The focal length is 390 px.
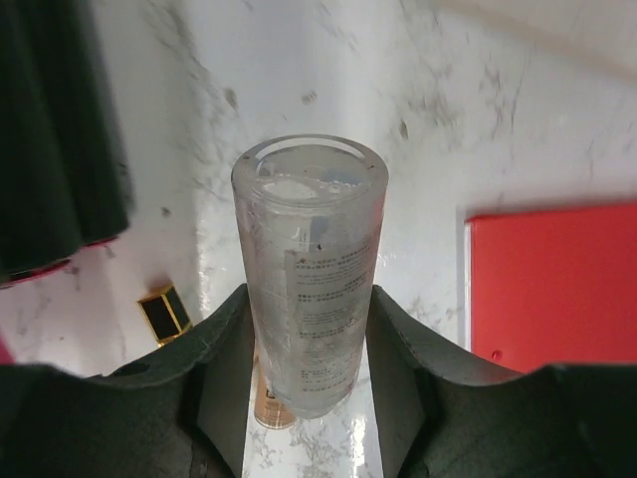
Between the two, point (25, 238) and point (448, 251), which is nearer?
point (25, 238)

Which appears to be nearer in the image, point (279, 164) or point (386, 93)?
point (279, 164)

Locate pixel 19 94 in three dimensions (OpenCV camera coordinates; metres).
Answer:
(-0.156, -0.077, 0.202)

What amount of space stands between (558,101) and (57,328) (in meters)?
0.437

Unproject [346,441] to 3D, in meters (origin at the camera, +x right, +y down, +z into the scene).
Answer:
(0.028, 0.184, 0.352)

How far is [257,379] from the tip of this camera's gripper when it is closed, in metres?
0.200

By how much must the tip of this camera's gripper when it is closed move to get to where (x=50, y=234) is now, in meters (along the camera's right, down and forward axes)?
(-0.143, -0.024, 0.060)

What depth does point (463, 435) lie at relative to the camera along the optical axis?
0.055 m

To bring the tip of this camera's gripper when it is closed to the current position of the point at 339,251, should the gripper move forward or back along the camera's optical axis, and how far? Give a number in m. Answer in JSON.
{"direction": "back", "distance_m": 0.049}

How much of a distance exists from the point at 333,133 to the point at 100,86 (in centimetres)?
17.4

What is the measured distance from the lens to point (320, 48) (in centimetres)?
27.3

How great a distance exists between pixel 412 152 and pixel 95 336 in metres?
0.302

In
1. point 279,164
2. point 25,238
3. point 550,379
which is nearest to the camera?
point 550,379

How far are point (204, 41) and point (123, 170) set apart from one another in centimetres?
11.3

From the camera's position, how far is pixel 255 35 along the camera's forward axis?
272 millimetres

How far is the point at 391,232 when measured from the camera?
0.303 m

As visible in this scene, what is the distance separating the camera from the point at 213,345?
0.089 meters

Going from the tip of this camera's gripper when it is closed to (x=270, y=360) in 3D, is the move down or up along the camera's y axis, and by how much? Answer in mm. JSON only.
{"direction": "down", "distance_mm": 22}

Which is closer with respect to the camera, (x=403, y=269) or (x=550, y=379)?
(x=550, y=379)

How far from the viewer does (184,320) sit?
31.5 cm

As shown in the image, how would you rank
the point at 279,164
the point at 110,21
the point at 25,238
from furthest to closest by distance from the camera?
the point at 110,21 → the point at 25,238 → the point at 279,164

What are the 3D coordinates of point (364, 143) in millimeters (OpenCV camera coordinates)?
(36, -71, 288)

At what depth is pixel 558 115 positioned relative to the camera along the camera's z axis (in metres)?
0.281

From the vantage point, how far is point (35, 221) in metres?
0.204

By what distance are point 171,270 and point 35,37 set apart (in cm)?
17.6

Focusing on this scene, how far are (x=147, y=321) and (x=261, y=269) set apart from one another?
229mm

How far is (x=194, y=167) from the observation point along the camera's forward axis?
29.5cm
